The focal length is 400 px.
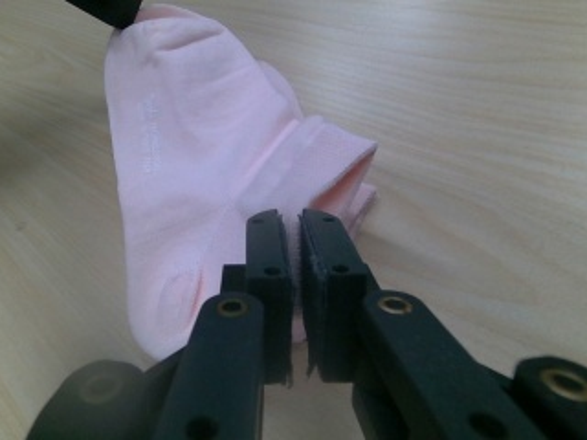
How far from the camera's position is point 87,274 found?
16.6 cm

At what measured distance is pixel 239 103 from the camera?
173 mm

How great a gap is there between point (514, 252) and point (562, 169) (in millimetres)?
45

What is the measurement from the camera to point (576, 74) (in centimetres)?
19.7

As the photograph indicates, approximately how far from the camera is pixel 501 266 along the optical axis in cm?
14.1

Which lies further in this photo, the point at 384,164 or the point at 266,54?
the point at 266,54

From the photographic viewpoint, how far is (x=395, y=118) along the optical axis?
0.197 meters

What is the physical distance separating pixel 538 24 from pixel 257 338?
249 millimetres

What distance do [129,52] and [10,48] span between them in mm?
255

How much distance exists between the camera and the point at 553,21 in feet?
0.748

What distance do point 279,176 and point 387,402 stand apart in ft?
0.255

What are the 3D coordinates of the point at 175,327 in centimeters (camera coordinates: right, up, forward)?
(-3.6, -3.2, 11.7)

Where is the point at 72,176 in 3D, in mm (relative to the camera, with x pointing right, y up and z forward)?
(-123, 24, 210)

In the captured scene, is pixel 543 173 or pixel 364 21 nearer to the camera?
pixel 543 173

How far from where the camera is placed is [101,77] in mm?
276

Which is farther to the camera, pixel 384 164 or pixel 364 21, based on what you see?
pixel 364 21

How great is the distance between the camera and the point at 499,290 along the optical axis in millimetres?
136

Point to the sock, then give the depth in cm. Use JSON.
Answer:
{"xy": [188, 156], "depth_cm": 15.9}
